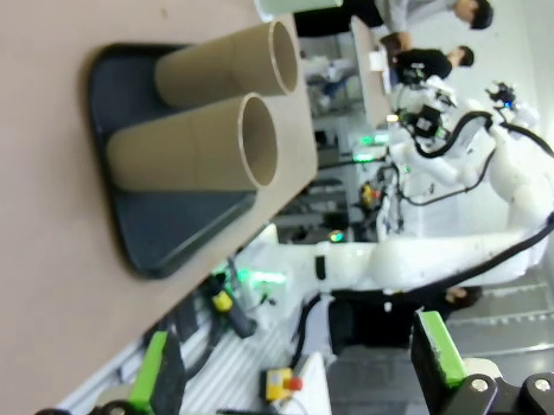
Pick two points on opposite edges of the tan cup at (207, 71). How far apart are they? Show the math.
Real span ≈ 17.0 cm
Edges: (156, 82), (296, 54)
Span in the image = √((296 - 156)² + (82 - 54)²) = 143 px
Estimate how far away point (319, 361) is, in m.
1.256
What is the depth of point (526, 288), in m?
4.130
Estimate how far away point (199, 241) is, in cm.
55.8
